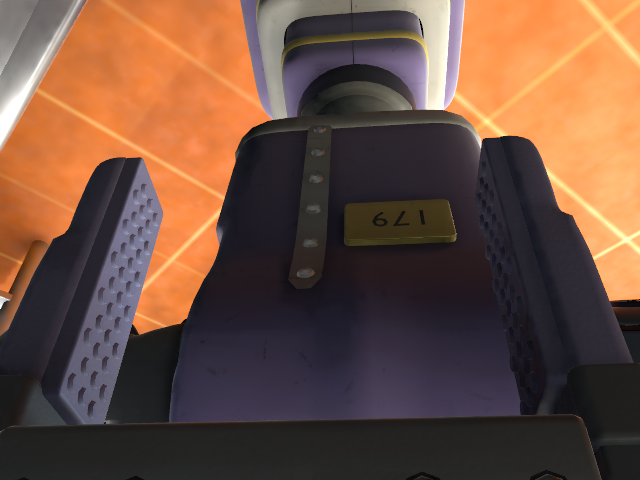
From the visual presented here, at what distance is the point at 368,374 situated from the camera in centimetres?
26.4

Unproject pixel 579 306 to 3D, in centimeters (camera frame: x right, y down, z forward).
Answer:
(3.8, 1.0, 9.0)

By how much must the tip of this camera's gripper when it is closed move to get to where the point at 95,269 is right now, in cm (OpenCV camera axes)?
(-3.7, 1.8, -2.5)

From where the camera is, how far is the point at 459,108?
139.8 centimetres

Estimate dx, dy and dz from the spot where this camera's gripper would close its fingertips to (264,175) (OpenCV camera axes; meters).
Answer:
(-0.037, -0.032, 0.294)

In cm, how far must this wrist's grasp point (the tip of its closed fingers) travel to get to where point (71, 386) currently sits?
6.3

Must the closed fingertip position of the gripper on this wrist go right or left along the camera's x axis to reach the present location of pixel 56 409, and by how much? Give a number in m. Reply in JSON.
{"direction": "left", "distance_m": 0.038}

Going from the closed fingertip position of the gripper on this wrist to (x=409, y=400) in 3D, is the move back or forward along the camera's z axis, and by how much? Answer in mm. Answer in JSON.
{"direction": "forward", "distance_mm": 130}

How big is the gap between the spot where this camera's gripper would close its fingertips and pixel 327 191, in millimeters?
265

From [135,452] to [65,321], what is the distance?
3.6cm

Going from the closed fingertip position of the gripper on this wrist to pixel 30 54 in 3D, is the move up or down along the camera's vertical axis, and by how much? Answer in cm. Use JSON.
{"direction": "up", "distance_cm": 8.5}

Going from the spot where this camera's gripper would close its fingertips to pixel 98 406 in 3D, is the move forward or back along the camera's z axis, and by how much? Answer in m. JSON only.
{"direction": "back", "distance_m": 0.030}

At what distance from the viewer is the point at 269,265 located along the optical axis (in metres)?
0.34

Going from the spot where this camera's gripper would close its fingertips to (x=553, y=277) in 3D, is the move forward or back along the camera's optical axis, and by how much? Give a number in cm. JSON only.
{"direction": "back", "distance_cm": 3.6}

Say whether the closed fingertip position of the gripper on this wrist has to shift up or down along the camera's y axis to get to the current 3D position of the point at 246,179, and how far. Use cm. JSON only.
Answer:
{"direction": "up", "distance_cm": 2.9}

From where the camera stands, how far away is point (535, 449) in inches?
2.58

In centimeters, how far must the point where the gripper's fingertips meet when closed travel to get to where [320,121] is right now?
35.8

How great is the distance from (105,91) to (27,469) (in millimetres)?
1439

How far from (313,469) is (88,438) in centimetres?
2.7

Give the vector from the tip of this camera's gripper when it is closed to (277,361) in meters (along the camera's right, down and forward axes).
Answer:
(-0.018, 0.069, 0.146)
